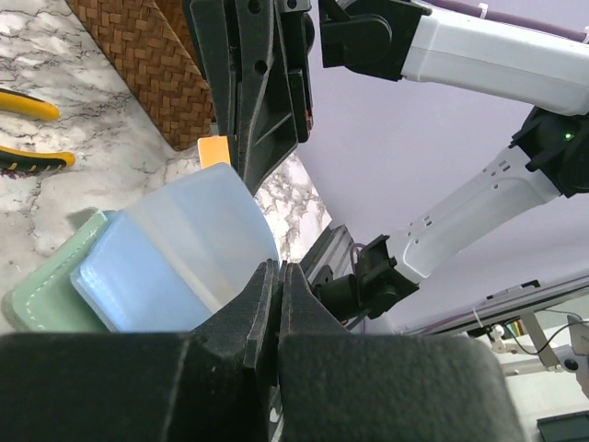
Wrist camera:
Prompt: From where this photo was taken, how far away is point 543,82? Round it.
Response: 0.31 m

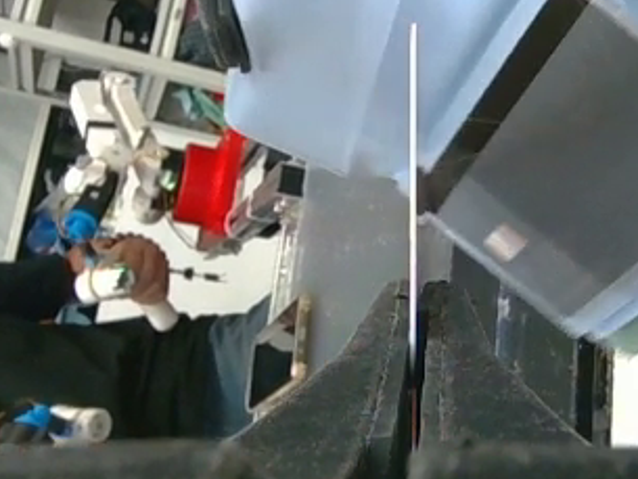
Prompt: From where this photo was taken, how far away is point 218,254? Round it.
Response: 1.21 m

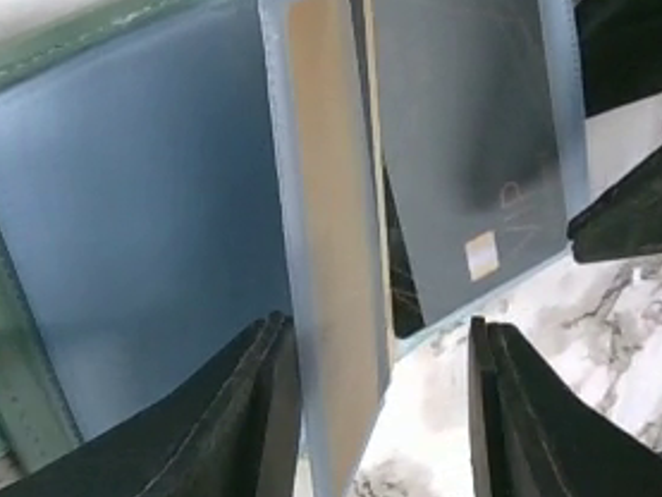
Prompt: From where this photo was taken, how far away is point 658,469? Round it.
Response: 0.08 m

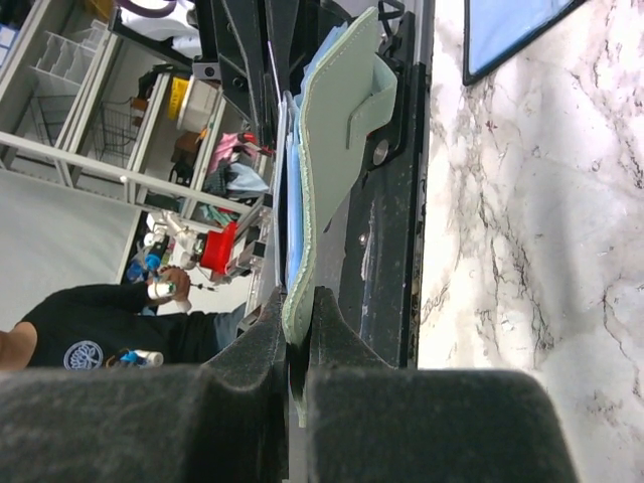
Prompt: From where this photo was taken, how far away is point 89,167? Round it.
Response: 1.88 m

